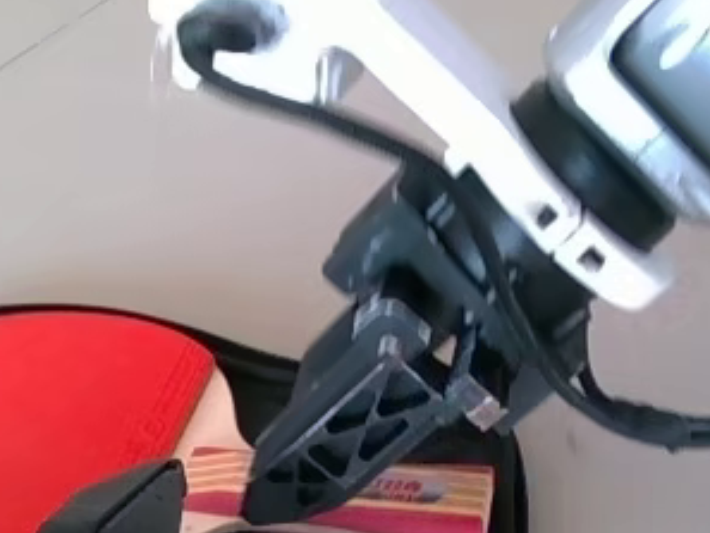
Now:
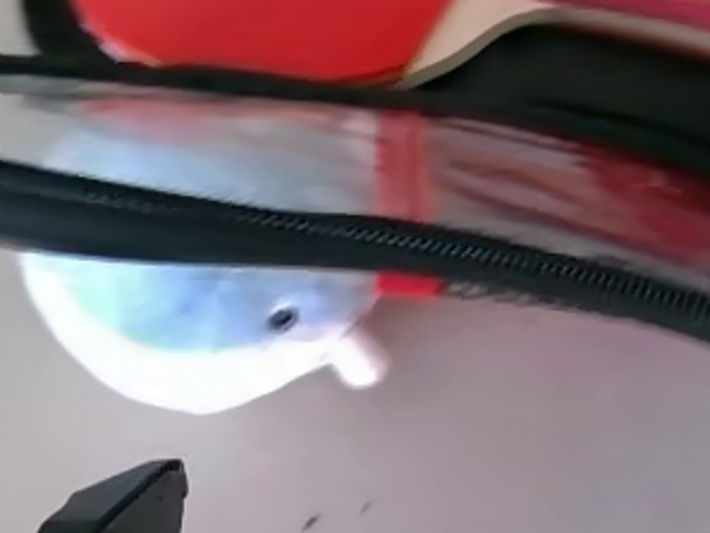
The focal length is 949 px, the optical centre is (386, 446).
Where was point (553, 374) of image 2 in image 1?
out of view
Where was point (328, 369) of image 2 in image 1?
out of view
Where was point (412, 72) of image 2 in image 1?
out of view
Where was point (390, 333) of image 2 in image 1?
out of view
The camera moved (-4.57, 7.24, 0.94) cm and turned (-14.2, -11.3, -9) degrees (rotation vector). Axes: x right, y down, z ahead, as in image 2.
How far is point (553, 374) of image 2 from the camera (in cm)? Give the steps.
Match in image 1: out of view, so can't triangulate
Estimated depth ≈ 24.2 cm
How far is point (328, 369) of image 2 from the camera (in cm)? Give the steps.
Match in image 1: out of view, so can't triangulate
Estimated depth ≈ 24.9 cm
